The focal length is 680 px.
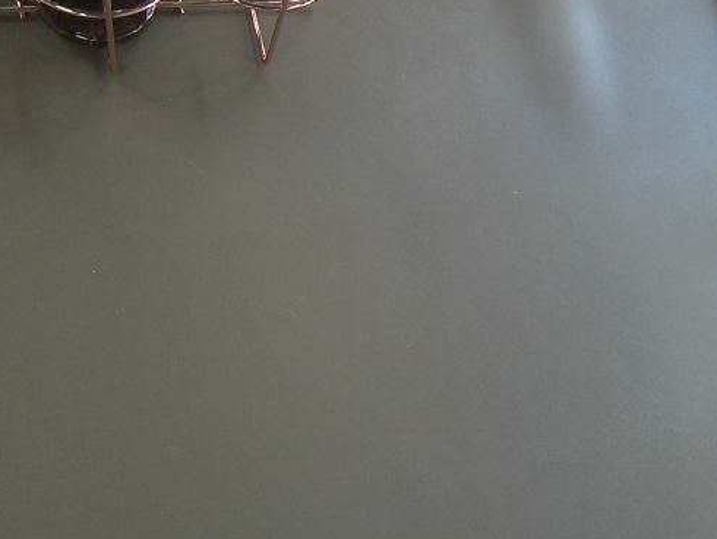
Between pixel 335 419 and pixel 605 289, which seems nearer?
pixel 335 419

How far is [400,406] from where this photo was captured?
0.39 meters

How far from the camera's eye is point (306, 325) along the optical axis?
38.3 cm

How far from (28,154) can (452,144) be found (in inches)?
9.79

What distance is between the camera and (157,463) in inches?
13.52

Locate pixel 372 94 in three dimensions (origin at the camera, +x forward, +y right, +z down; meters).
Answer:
(0.434, 0.009, -0.112)

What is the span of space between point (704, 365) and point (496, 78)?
0.24 metres

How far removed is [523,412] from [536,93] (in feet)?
0.73

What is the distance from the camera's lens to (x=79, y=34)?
0.38 metres

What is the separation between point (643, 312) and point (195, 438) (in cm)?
29.7

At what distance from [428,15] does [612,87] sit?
0.489ft

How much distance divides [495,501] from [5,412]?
26.0 centimetres

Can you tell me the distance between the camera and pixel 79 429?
33.7 centimetres

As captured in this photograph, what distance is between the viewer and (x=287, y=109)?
41.4cm

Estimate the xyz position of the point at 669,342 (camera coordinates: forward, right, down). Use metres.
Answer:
(0.451, 0.209, 0.049)

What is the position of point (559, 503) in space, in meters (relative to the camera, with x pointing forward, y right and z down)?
(0.400, 0.118, 0.137)

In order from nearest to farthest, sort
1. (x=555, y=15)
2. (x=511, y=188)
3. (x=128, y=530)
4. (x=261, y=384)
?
1. (x=128, y=530)
2. (x=261, y=384)
3. (x=511, y=188)
4. (x=555, y=15)

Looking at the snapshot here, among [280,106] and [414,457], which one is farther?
[280,106]

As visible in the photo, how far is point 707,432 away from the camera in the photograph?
1.448 ft

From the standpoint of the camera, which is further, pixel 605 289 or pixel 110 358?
pixel 605 289

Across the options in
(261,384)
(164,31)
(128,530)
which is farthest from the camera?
(164,31)

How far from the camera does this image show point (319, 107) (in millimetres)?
420

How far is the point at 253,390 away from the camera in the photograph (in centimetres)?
36.6
